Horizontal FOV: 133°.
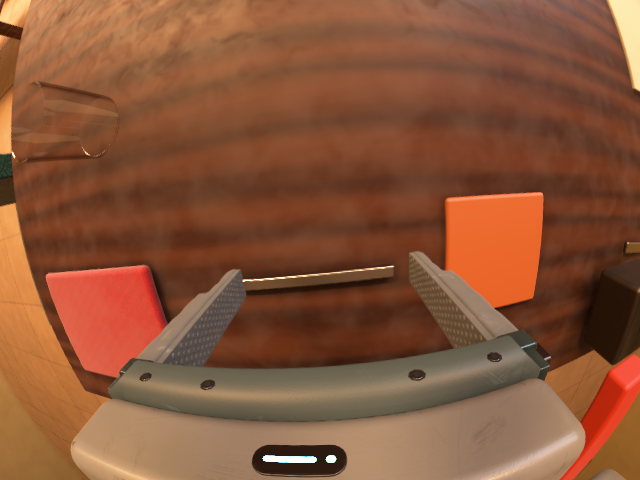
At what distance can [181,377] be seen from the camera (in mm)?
70

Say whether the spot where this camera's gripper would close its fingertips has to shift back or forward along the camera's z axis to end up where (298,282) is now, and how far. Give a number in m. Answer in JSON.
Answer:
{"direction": "forward", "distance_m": 0.054}

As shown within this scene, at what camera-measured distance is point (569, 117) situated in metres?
0.211

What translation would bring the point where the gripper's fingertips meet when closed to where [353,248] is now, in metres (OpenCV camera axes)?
(0.028, -0.019, 0.053)

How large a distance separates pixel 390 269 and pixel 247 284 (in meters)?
0.139

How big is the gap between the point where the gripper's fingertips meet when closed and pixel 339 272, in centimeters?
5.2

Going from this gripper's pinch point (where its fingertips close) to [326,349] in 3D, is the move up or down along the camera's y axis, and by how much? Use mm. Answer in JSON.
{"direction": "down", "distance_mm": 94}

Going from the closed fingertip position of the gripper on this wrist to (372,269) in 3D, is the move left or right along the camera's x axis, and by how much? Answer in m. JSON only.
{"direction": "right", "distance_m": 0.045}

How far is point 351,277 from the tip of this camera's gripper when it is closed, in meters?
0.057

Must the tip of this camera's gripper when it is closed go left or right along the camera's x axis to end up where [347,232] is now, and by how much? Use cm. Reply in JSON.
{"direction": "right", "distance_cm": 2.2}

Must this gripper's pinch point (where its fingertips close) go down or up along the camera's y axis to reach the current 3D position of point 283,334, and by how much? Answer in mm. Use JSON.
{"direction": "down", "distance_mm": 75}

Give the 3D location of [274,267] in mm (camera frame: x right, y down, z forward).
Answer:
(-45, 27, 267)

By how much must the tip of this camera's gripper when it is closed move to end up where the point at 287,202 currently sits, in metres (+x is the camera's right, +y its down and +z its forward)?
(-0.034, -0.062, 0.044)

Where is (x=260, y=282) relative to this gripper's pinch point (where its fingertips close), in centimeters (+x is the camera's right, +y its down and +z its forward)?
(-6.2, 1.4, 5.5)

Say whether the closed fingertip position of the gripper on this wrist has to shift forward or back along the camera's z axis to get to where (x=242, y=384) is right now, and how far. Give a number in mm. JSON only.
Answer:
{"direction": "back", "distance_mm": 139}

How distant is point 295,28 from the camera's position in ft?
0.680

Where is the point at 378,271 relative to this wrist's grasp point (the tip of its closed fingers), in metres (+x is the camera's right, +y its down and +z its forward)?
(0.051, 0.002, 0.048)

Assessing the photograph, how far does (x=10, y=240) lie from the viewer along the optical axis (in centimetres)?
111.5
